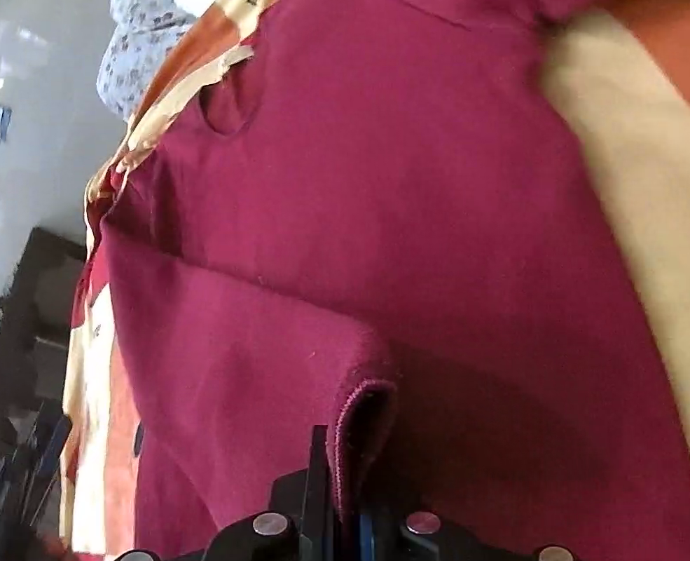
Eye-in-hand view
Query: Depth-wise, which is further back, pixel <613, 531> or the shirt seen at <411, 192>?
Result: The shirt seen at <411, 192>
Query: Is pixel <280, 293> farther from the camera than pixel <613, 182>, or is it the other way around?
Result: Pixel <280, 293>
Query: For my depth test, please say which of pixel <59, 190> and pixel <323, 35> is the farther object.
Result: Pixel <59, 190>
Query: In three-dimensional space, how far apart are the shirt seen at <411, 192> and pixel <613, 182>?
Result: 8.0 centimeters
